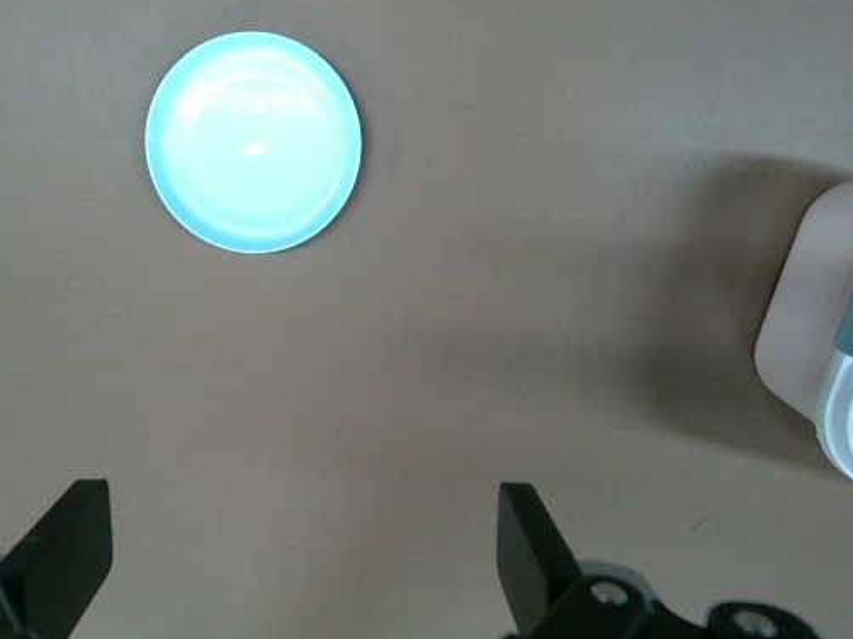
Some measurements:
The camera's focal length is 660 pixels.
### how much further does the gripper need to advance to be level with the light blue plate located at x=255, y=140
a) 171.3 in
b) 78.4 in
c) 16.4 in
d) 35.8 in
c)

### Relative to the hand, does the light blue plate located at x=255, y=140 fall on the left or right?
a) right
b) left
b)

